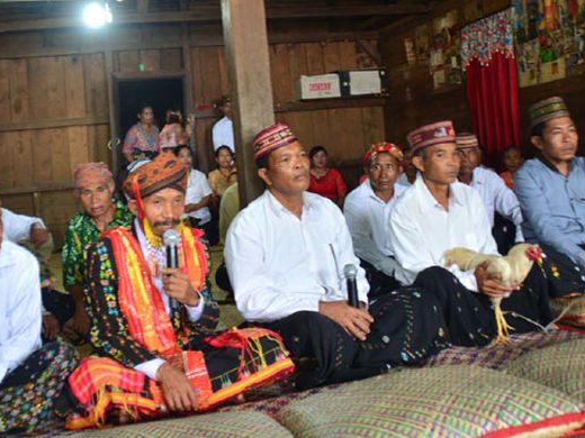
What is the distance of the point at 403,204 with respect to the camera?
3323 mm

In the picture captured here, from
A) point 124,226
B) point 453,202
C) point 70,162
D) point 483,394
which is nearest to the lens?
point 483,394

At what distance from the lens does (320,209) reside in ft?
10.3

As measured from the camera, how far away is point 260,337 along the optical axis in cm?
263

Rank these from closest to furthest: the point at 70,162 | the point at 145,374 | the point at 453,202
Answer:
1. the point at 145,374
2. the point at 453,202
3. the point at 70,162

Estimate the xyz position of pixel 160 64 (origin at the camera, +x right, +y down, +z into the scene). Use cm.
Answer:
(-172, -201, 928)

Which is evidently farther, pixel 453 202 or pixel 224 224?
pixel 224 224

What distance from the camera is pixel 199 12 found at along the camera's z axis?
853 centimetres

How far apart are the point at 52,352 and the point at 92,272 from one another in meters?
0.31

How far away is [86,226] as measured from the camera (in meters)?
3.68

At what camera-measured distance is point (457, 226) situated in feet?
11.1

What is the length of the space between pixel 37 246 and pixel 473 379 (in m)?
2.63

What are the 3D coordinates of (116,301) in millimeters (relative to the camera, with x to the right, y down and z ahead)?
(-623, 293, 2534)

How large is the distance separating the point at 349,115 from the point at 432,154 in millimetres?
6453

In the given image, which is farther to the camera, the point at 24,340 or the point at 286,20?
the point at 286,20

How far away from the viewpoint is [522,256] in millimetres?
3009

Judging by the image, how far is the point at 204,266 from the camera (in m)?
2.73

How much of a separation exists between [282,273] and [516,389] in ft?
4.01

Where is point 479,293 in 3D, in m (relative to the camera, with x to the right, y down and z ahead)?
(0.84, 0.33, 3.16)

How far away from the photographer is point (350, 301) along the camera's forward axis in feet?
8.98

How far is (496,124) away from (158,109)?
5.84 metres

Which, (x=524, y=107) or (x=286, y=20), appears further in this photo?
(x=286, y=20)

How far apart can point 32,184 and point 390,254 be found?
255 inches
